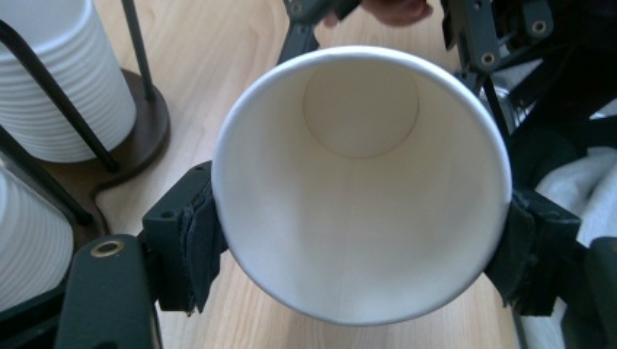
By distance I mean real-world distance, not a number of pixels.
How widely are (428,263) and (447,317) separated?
160 mm

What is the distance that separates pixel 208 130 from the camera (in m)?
0.25

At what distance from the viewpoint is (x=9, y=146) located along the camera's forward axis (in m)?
0.12

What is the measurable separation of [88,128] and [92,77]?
28mm

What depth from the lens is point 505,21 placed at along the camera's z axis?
0.451ft

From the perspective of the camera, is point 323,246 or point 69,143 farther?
point 69,143

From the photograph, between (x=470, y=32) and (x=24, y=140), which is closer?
(x=470, y=32)

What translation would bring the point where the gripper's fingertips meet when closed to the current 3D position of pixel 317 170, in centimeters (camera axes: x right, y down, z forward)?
(-0.6, -0.3, 0.7)

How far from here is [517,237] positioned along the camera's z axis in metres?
0.07

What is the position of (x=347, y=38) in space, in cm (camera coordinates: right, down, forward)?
(4.2, -14.8, 34.1)

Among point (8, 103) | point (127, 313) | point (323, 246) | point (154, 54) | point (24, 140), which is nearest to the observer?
point (127, 313)

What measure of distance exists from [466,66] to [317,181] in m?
0.09

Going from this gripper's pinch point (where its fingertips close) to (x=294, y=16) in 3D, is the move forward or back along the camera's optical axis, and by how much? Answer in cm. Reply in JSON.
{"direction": "forward", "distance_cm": 3.9}

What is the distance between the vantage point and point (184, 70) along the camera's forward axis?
0.28 m

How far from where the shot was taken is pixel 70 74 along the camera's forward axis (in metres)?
0.16

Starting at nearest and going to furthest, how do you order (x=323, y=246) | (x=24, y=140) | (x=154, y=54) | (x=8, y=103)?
(x=323, y=246), (x=8, y=103), (x=24, y=140), (x=154, y=54)

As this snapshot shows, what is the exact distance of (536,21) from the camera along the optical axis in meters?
0.13

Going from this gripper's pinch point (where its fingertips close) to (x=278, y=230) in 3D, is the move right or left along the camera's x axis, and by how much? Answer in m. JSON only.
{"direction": "left", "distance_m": 0.019}

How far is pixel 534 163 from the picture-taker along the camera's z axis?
0.31 metres

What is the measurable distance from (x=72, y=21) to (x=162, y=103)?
0.10 meters

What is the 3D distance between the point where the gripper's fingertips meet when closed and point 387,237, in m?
0.03

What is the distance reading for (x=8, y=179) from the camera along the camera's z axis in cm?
13.6

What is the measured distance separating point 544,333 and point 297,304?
0.22 m

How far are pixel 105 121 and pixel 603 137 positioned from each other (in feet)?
1.47

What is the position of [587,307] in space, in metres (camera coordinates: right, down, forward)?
(0.054, 0.026, 0.061)

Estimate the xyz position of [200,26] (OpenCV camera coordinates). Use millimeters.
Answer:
(-106, -145, 307)

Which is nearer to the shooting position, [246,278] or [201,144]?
[246,278]
